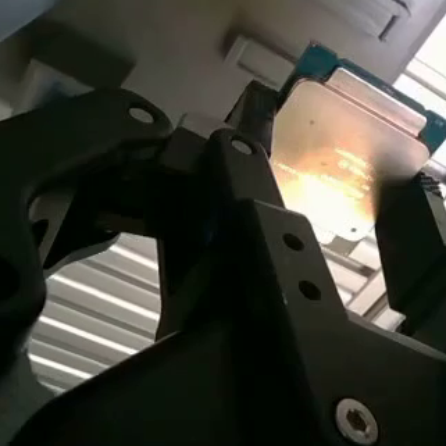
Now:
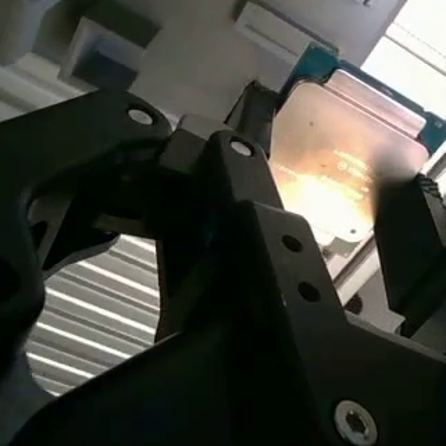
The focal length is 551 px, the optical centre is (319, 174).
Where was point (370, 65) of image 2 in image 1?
hidden
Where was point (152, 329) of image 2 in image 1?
hidden
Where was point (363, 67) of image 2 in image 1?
hidden
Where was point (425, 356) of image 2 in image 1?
on the gripper
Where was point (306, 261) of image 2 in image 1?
on the gripper
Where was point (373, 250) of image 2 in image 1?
[385, 309]
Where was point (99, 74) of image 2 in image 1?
hidden
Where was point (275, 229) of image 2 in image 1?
on the gripper
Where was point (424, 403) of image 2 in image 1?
on the gripper
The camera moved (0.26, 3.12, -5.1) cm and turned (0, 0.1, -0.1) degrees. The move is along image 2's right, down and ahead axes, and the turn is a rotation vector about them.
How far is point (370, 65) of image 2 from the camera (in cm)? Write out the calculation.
Match in image 1: hidden, so can't triangulate
Depth by eye ≈ 32.8 cm
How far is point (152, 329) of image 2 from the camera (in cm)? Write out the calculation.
Match in image 1: hidden, so can't triangulate
Depth by eye ≈ 44.4 cm
